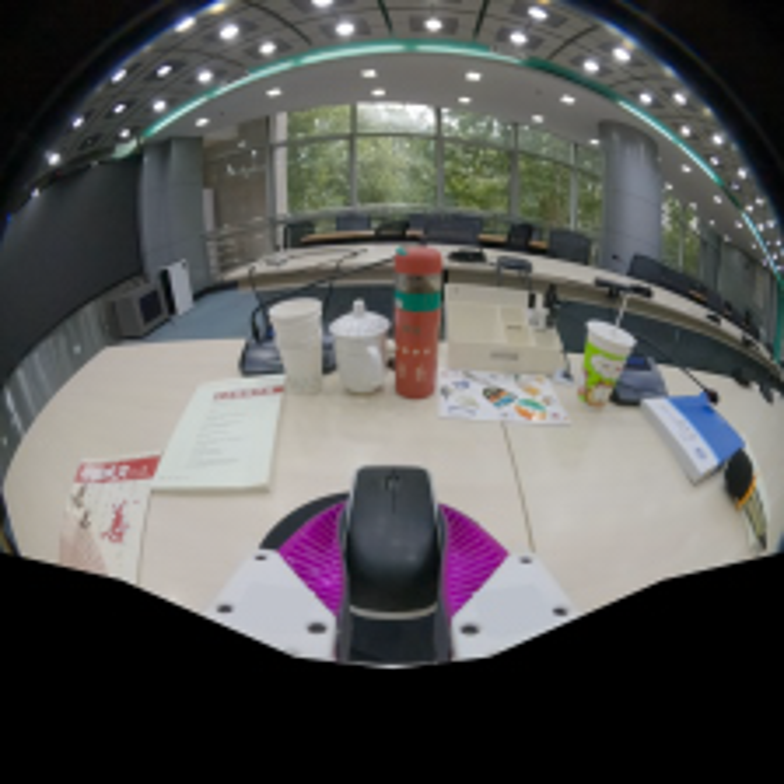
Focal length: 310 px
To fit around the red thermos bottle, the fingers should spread fifty-three millimetres.
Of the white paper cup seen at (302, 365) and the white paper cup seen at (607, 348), the white paper cup seen at (607, 348) is taller.
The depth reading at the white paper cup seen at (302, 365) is four hundred sixty-one millimetres.
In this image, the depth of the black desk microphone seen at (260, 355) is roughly five hundred forty-nine millimetres.
